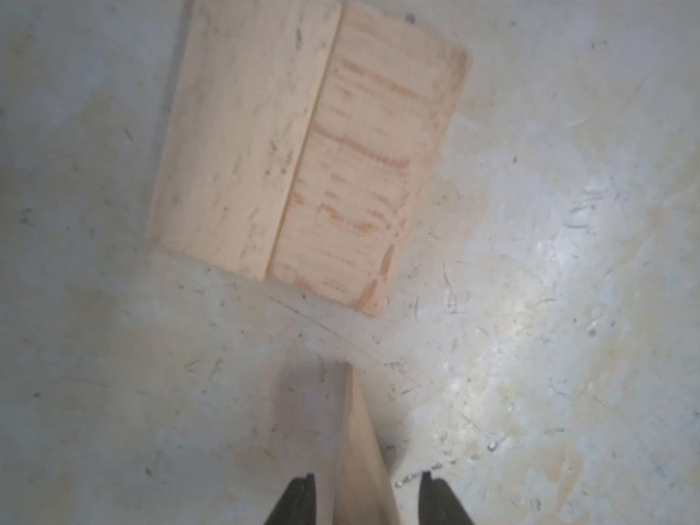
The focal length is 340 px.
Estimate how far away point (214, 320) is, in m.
0.092
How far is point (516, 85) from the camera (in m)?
0.083
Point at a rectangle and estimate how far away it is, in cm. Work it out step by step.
Position in the image: (395, 77)
Opposite edges: (306, 138), (427, 180)
Apparent span = sqrt((427 - 306)^2 + (180 - 138)^2) = 128 px
Real span ≈ 2.8 cm
Distance from the camera = focal length * real span / apparent span = 340 * 2.8 / 128 = 7.4 cm
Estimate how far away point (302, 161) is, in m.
0.077
